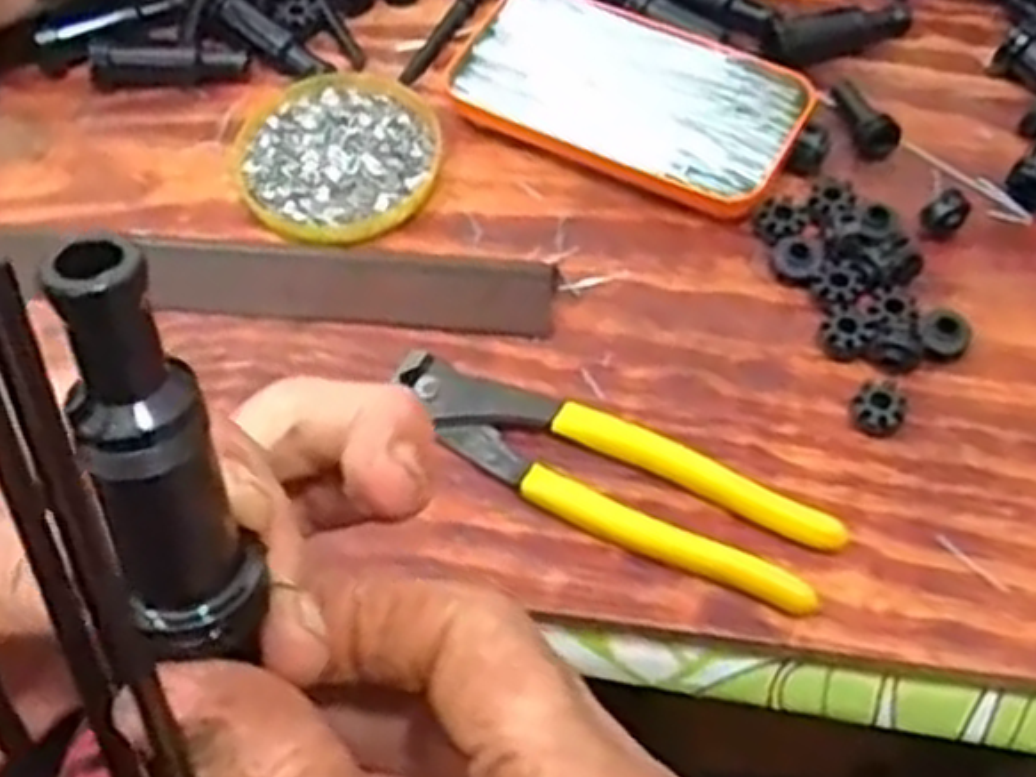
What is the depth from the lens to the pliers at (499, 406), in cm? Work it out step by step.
Edge pixels: (401, 365), (842, 549)
Actual span parallel to the image plane ≈ 16.8 cm
Span in the image = √((842 - 401)² + (549 - 365)²) = 478 px
Focal length ≈ 1250 px
Depth = focal length · actual span / span in the image = 1250 · 16.8 / 478 = 43.9 cm
